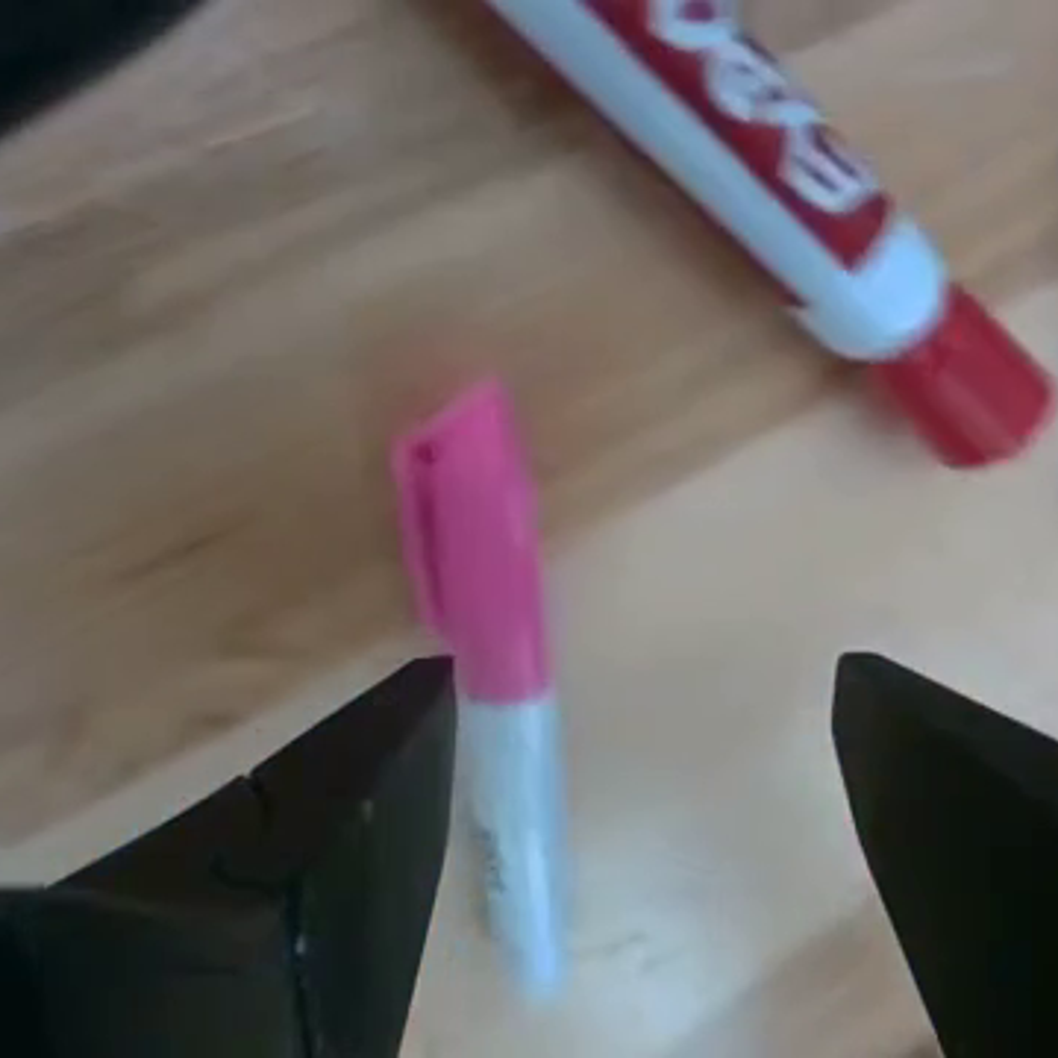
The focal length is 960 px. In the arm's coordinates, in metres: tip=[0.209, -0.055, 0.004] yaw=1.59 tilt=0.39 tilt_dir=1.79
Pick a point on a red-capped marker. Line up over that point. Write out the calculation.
Red-capped marker: pixel (797, 160)
Where the gripper would land: (552, 613)
Error right in the image ≈ 0.017 m
Error up in the image ≈ 0.059 m
Image right, in the arm's axes = (cos(yaw), sin(yaw)) = (cos(1.59), sin(1.59)) = (-0.019, 1.000)
Image up, in the arm's axes = (-sin(yaw), cos(yaw)) = (-1.000, -0.019)
Move = error right × image right + error up × image up = 0.017 × (-0.019, 1.000) + 0.059 × (-1.000, -0.019) = (-0.059, 0.016) m
New position = tip + move = (0.209, -0.055) + (-0.059, 0.016) = (0.150, -0.039) m
Distance to move = √((-0.059)² + 0.016²) = 0.061 m
Lined up before the move (within 0.02 m)? 0.061 ≥ 0.02, so no
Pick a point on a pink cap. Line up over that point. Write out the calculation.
Pink cap: pixel (480, 648)
Where the gripper would land: (552, 613)
Error right in the image ≈ -0.014 m
Error up in the image ≈ 0.001 m
Image right, in the arm's axes = (cos(yaw), sin(yaw)) = (cos(1.59), sin(1.59)) = (-0.019, 1.000)
Image up, in the arm's axes = (-sin(yaw), cos(yaw)) = (-1.000, -0.019)
Move = error right × image right + error up × image up = -0.014 × (-0.019, 1.000) + 0.001 × (-1.000, -0.019) = (-0.001, -0.014) m
New position = tip + move = (0.209, -0.055) + (-0.001, -0.014) = (0.208, -0.069) m
Distance to move = √((-0.001)² + (-0.014)²) = 0.014 m
Lined up before the move (within 0.02 m)? 0.014 < 0.02, so yes
